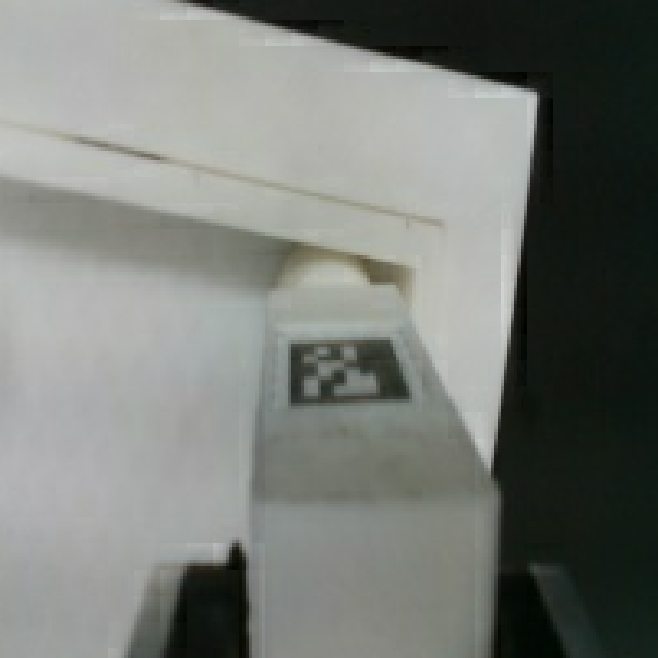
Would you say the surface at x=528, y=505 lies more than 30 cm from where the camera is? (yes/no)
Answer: No.
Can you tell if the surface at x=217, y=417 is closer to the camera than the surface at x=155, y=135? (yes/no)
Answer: No.
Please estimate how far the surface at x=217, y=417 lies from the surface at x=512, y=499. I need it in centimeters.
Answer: 9.9 cm.
